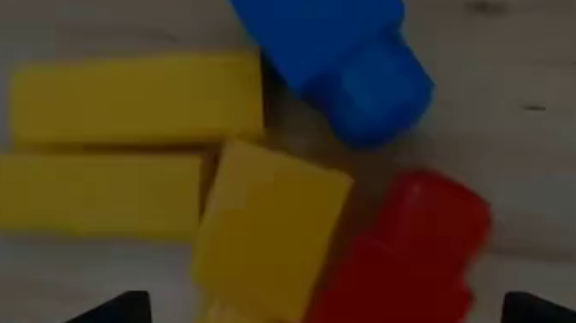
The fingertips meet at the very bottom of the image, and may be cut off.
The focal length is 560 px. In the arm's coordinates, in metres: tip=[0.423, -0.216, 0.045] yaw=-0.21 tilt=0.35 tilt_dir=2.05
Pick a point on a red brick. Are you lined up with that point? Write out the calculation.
Red brick: at (391, 293)
Where the gripper would land: (344, 288)
Error right in the image ≈ 0.010 m
Error up in the image ≈ -0.001 m
Image right, in the arm's axes = (cos(yaw), sin(yaw)) = (cos(-0.21), sin(-0.21)) = (0.978, -0.208)
Image up, in the arm's axes = (-sin(yaw), cos(yaw)) = (0.208, 0.978)
Move = error right * image right + error up * image up = 0.010 * (0.978, -0.208) + (-0.001) * (0.208, 0.978) = (0.010, -0.003) m
Goal = tip + move = (0.423, -0.216) + (0.010, -0.003) = (0.433, -0.219) m
Distance to move = sqrt(0.010^2 + (-0.003)^2) = 0.010 m
Lined up (within 0.02 m)? 0.010 < 0.02, so yes
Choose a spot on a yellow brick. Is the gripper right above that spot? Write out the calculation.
Yellow brick: at (265, 242)
Where the gripper would land: (344, 288)
Error right in the image ≈ -0.020 m
Error up in the image ≈ 0.010 m
Image right, in the arm's axes = (cos(yaw), sin(yaw)) = (cos(-0.21), sin(-0.21)) = (0.978, -0.208)
Image up, in the arm's axes = (-sin(yaw), cos(yaw)) = (0.208, 0.978)
Move = error right * image right + error up * image up = -0.020 * (0.978, -0.208) + 0.010 * (0.208, 0.978) = (-0.017, 0.014) m
Goal = tip + move = (0.423, -0.216) + (-0.017, 0.014) = (0.406, -0.202) m
Distance to move = sqrt((-0.017)^2 + 0.014^2) = 0.022 m
Lined up (within 0.02 m)? 0.022 >= 0.02, so no
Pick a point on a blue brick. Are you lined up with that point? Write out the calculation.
Blue brick: at (315, 21)
Where the gripper would land: (344, 288)
Error right in the image ≈ -0.008 m
Error up in the image ≈ 0.062 m
Image right, in the arm's axes = (cos(yaw), sin(yaw)) = (cos(-0.21), sin(-0.21)) = (0.978, -0.208)
Image up, in the arm's axes = (-sin(yaw), cos(yaw)) = (0.208, 0.978)
Move = error right * image right + error up * image up = -0.008 * (0.978, -0.208) + 0.062 * (0.208, 0.978) = (0.005, 0.062) m
Goal = tip + move = (0.423, -0.216) + (0.005, 0.062) = (0.428, -0.154) m
Distance to move = sqrt(0.005^2 + 0.062^2) = 0.062 m
Lined up (within 0.02 m)? 0.062 >= 0.02, so no
